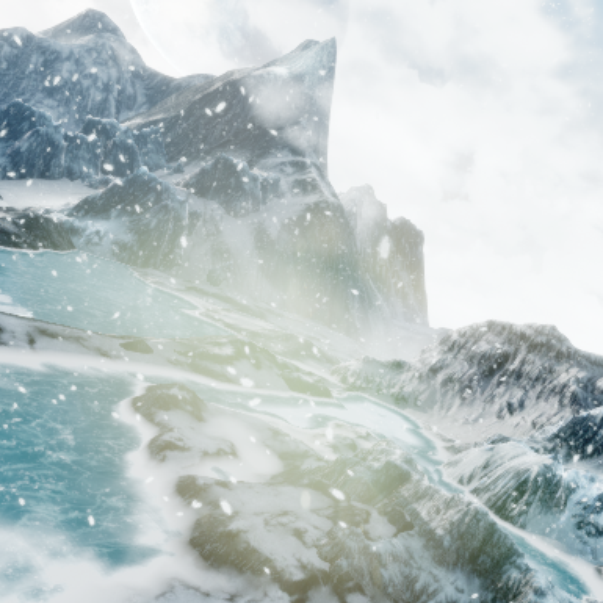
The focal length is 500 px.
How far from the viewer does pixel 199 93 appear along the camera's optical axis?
58.9 metres

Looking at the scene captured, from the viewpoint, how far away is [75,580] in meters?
4.81

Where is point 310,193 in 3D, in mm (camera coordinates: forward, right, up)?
(48694, 1139, 10436)

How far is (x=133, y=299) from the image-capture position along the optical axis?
2184 cm

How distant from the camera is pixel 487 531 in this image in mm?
6213

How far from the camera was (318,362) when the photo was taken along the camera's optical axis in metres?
20.9

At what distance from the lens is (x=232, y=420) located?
10.1 m

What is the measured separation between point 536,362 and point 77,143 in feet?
136

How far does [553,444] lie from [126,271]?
2334 centimetres

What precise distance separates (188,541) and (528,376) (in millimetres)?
16488

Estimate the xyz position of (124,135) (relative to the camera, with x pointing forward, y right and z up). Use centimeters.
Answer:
(4968, -1617, 1555)

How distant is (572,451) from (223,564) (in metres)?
12.1

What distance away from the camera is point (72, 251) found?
28.0 meters

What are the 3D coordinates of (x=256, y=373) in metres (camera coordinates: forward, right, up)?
(13.89, -1.15, -1.95)

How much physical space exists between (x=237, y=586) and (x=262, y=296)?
31884mm

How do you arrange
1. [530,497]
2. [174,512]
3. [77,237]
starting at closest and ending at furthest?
[174,512] → [530,497] → [77,237]

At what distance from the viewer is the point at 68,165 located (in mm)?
43865

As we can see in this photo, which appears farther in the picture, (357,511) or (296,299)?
(296,299)

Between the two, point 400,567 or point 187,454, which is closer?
point 400,567

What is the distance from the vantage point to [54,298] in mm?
16538

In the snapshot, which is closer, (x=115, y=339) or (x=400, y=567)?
(x=400, y=567)

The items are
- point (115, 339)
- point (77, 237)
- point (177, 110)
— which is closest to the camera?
point (115, 339)

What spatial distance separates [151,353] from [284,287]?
26.6 meters
